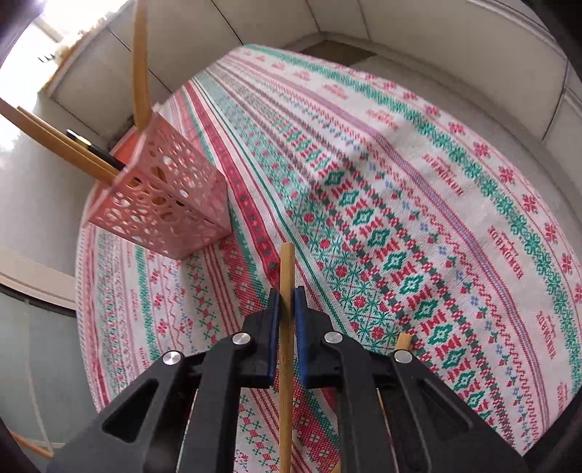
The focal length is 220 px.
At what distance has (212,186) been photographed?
185 mm

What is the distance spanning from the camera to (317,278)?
5.74 inches

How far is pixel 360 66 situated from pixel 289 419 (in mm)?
1033

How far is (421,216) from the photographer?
13.0 centimetres

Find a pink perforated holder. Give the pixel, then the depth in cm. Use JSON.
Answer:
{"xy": [160, 202], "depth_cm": 13.0}

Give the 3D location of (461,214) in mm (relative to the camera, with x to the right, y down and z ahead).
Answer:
(117, -18, 117)

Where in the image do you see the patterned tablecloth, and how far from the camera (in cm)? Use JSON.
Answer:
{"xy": [418, 189], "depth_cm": 13.5}

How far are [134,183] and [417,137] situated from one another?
20.8 cm

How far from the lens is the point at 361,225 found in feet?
0.477

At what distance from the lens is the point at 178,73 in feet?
2.327

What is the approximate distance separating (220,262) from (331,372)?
0.139 m

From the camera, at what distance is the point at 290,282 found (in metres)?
0.122

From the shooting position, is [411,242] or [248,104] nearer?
[411,242]

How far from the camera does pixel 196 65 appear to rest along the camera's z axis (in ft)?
2.370

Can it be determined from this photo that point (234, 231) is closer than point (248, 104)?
Yes

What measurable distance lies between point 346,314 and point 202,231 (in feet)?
0.413

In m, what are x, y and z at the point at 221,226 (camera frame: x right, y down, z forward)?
(-0.054, -0.012, 0.178)

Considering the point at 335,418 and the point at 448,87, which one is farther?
the point at 448,87

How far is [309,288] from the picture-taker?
0.478 ft
